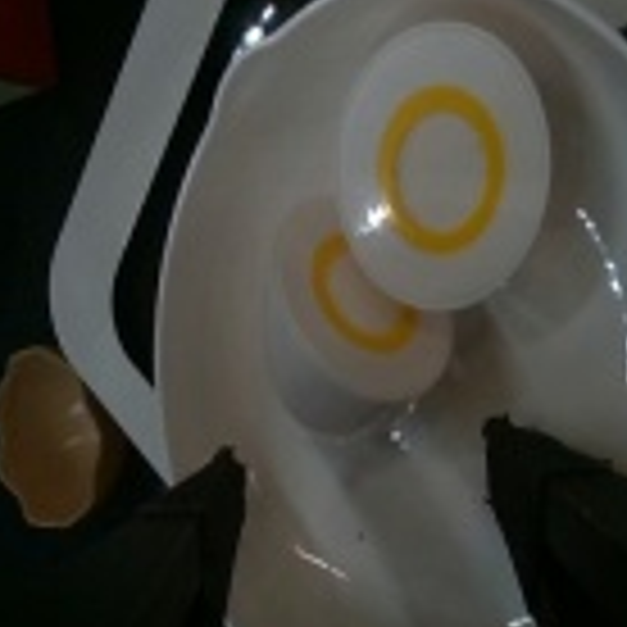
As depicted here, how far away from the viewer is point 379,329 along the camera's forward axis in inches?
5.71

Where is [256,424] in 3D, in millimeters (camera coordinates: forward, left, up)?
(169, 13, -20)

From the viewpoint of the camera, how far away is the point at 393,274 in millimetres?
141

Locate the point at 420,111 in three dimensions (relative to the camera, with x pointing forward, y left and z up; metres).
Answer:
(0.137, -0.021, 0.029)

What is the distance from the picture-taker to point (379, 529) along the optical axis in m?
0.168

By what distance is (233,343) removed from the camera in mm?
167

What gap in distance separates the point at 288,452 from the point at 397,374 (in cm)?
3.8

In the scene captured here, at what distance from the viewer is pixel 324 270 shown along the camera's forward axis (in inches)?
5.80

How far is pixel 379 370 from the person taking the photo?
0.144 m

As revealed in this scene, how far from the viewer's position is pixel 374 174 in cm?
14.1

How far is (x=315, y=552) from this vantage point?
16.8cm
